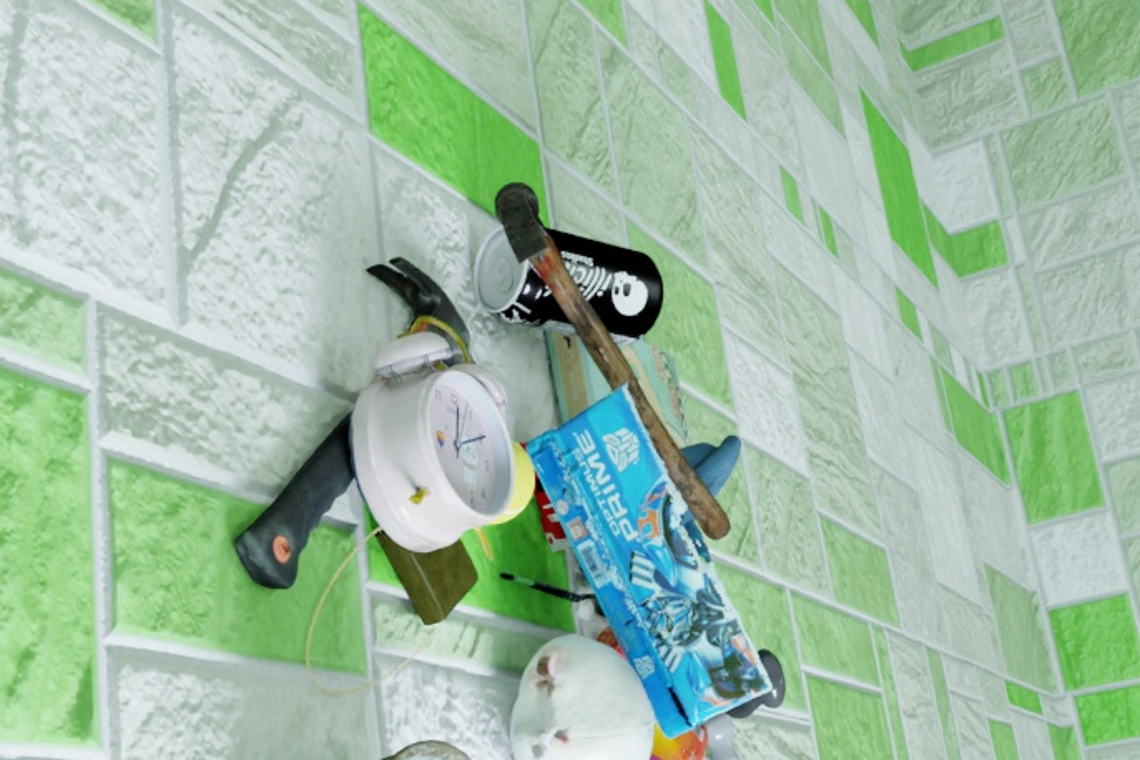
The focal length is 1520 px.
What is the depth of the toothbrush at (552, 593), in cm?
120.8
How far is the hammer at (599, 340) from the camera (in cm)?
116.9
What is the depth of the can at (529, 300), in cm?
124.2
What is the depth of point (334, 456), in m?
0.99
